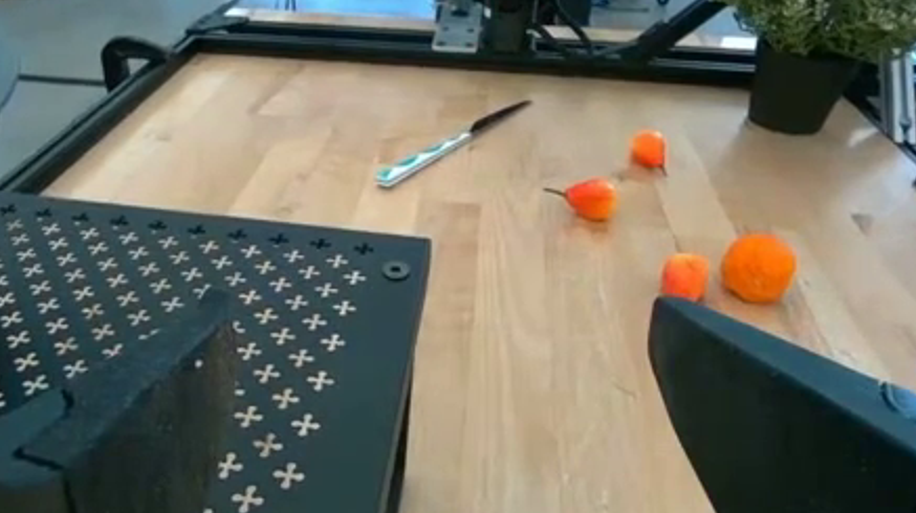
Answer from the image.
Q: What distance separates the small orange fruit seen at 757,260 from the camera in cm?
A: 41.6 cm.
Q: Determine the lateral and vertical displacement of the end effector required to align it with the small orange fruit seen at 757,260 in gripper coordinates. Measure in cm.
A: 22.3 cm to the right and 12.0 cm down.
